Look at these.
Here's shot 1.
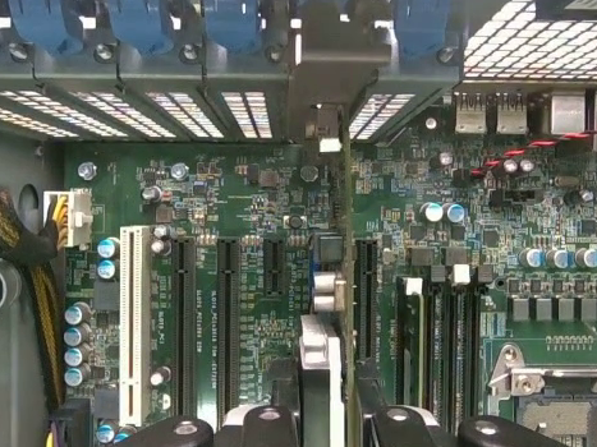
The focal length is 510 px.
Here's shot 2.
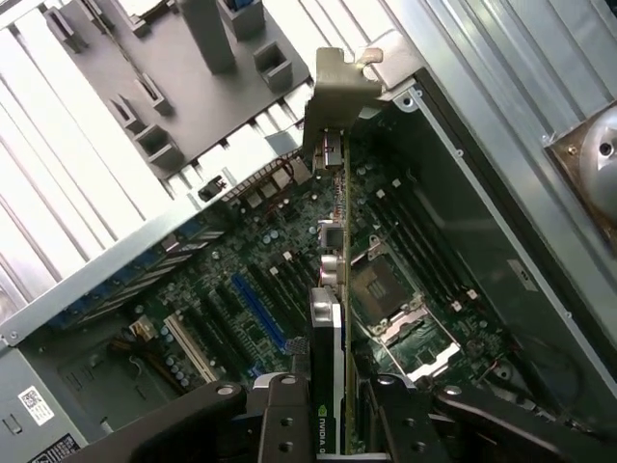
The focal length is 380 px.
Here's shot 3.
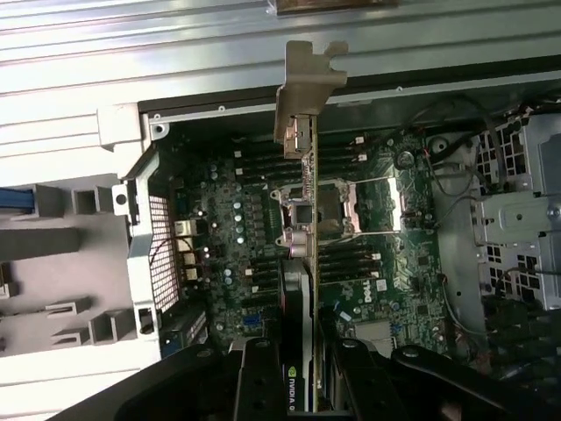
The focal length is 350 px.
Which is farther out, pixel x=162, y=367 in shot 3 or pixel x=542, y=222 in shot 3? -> pixel x=542, y=222 in shot 3
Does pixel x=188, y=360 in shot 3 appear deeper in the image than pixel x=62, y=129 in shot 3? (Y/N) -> N
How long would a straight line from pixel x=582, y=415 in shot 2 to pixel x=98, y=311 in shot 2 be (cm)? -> 45.3
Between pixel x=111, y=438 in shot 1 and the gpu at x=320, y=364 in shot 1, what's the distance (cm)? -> 13.0
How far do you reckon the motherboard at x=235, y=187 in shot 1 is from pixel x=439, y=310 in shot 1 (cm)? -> 10.6
